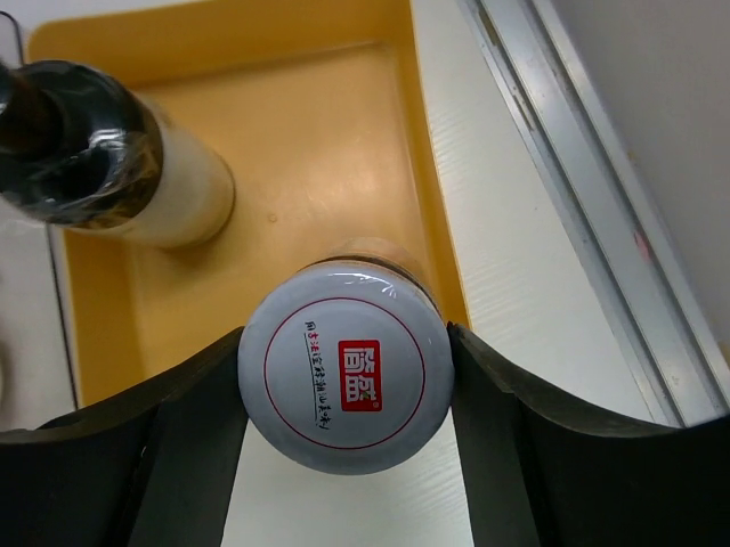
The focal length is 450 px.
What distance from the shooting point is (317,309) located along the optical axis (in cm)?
11.5

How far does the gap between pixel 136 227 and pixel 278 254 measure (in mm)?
90

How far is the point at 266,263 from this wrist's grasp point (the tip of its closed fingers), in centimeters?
13.0

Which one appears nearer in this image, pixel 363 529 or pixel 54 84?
pixel 54 84

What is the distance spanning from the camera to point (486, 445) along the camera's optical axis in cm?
9.6

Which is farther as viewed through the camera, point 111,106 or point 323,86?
point 323,86

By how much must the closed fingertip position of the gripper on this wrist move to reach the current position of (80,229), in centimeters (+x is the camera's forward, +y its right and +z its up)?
(2.2, -10.5, 3.7)

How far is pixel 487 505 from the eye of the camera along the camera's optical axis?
0.10m

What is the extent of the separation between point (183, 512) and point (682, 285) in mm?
306

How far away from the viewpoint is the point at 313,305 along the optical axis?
4.55 inches

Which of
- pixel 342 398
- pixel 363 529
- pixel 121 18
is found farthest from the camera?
pixel 363 529

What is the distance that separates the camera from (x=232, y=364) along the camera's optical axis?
0.12 metres

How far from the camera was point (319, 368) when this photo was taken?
11.7 cm

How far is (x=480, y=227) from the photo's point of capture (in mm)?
269

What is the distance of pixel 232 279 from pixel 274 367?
0.16 m

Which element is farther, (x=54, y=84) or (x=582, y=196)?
(x=582, y=196)

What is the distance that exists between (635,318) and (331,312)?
0.23 metres

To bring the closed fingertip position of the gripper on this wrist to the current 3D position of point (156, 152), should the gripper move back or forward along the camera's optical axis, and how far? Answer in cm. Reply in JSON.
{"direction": "forward", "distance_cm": 2.0}

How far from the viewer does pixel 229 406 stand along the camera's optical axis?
120mm

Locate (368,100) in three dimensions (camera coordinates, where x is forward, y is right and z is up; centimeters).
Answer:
(26.7, 0.1, 10.5)

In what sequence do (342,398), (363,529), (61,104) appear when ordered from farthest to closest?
(363,529)
(61,104)
(342,398)

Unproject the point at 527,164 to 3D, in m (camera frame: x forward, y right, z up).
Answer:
(0.272, 0.097, 0.068)

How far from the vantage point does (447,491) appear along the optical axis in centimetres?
26.6

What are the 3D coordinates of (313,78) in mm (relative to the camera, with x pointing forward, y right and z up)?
(267, -32, 118)

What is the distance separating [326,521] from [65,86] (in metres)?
0.25

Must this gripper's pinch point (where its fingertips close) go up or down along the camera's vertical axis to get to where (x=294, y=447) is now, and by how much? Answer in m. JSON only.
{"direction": "down", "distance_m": 0.028}

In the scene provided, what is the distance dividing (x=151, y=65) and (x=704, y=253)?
0.34m
